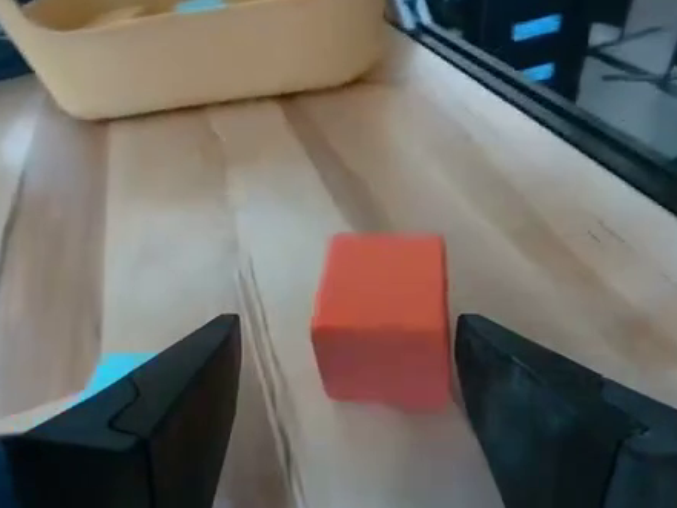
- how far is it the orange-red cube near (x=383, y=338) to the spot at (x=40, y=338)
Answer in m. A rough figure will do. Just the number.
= 0.11
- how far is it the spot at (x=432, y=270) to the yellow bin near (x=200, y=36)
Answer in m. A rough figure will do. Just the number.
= 0.18
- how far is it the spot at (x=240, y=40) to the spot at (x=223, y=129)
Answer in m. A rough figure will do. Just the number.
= 0.04
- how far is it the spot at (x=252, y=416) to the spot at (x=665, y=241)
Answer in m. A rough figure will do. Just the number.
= 0.13
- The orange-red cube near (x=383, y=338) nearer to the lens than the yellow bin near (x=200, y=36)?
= Yes
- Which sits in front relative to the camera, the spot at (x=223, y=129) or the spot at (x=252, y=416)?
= spot at (x=252, y=416)
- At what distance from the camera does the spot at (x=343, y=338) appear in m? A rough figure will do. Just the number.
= 0.11
